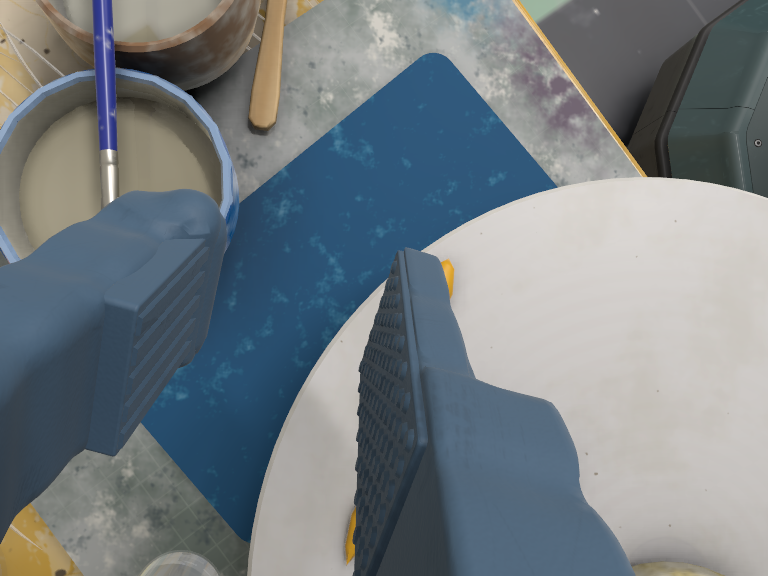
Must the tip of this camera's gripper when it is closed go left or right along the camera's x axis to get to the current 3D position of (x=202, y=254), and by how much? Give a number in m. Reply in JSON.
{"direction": "left", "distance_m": 0.031}

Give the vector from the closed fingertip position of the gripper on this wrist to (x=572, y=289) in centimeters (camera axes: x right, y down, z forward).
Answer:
(6.7, -0.4, 7.4)

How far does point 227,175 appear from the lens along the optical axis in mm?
223

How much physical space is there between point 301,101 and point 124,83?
0.078 meters

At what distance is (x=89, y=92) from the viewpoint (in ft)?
0.764

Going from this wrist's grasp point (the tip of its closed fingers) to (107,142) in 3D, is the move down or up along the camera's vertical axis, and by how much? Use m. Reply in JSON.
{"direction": "up", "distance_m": 0.054}

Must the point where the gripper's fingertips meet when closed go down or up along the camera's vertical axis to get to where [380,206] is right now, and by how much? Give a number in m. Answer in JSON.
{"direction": "up", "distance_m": 0.041}

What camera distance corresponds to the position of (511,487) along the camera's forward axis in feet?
0.233

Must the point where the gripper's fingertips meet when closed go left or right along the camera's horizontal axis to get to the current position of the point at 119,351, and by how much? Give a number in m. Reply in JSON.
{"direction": "left", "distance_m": 0.036}

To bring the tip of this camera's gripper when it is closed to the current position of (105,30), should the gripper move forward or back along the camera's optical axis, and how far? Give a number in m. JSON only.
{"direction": "forward", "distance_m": 0.074}

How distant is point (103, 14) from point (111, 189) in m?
0.061

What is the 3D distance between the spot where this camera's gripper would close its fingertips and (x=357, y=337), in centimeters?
6.8

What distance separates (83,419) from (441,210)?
20.9cm

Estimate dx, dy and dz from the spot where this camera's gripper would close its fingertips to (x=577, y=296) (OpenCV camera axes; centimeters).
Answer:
(6.9, -0.2, 7.4)

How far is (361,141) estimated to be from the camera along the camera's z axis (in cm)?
28.3

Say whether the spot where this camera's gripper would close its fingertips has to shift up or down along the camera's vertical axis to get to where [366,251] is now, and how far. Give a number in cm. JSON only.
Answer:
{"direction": "up", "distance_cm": 2.1}

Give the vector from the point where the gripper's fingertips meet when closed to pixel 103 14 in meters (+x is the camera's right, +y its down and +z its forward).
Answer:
(-0.094, -0.099, 0.074)

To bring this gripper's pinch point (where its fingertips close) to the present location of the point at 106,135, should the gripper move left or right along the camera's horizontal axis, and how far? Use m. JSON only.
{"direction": "left", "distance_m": 0.092}

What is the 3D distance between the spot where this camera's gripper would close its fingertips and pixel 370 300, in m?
0.068

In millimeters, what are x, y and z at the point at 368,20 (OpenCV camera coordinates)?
(-7, -121, 288)
